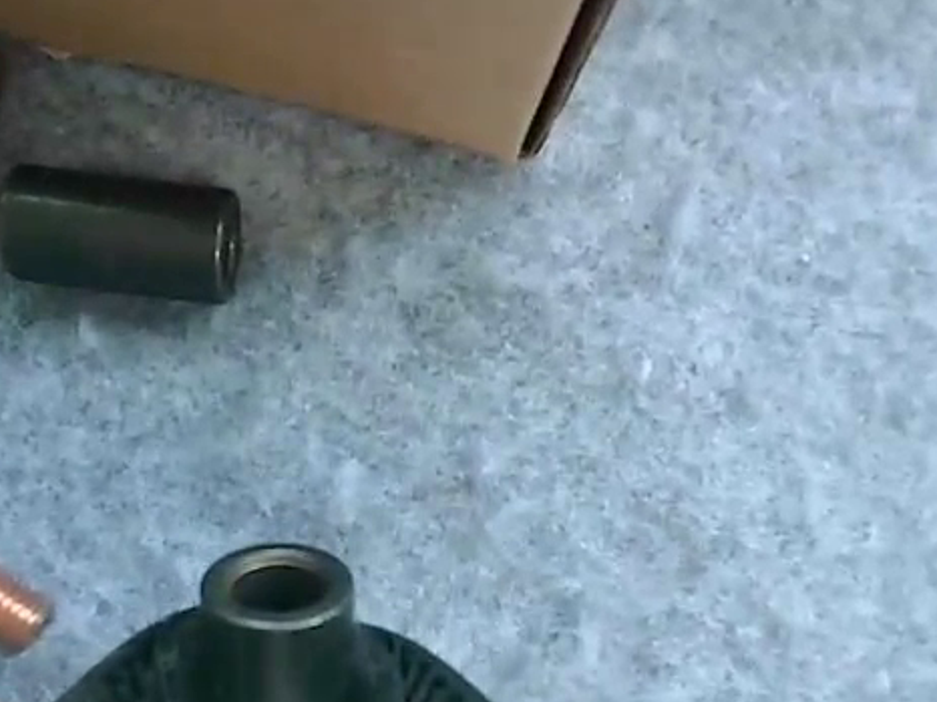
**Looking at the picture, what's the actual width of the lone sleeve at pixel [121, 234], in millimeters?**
17 mm

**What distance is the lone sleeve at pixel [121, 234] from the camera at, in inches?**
5.4 in

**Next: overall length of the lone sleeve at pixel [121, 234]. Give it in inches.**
1.4 in

